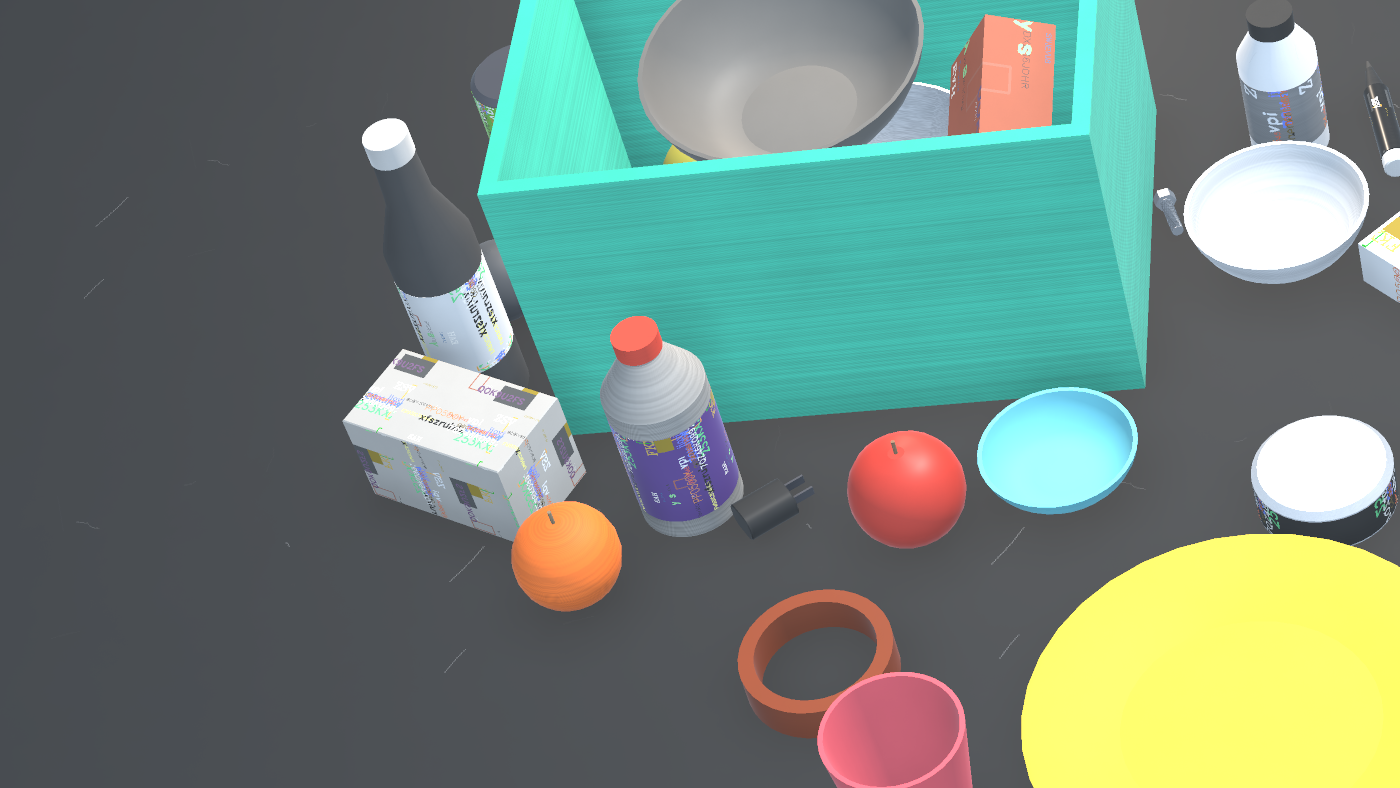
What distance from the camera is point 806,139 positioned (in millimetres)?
2308

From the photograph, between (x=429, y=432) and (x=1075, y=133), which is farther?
(x=429, y=432)

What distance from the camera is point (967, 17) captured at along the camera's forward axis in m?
2.406

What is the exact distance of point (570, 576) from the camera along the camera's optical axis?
2.229 metres

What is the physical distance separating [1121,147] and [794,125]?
210 mm

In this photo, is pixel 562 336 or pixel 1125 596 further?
pixel 562 336

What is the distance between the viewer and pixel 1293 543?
2147 mm

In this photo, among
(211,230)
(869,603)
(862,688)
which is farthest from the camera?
(211,230)

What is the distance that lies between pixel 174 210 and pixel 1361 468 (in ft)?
3.067

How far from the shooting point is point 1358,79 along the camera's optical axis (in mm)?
2435

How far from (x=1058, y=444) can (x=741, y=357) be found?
0.210 metres

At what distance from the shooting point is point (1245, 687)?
6.887 feet

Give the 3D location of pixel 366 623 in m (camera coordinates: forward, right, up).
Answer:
(2.308, -0.213, -0.146)

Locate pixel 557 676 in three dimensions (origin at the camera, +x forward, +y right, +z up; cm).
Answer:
(223.8, -8.8, -17.5)

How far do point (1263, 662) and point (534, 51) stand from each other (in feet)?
2.031

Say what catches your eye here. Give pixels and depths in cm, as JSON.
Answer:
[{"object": "bowl", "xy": [1058, 450], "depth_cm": 226.2}, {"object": "can", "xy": [1325, 480], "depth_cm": 215.2}]

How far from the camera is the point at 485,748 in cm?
221.1

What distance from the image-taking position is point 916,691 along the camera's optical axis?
203.7cm
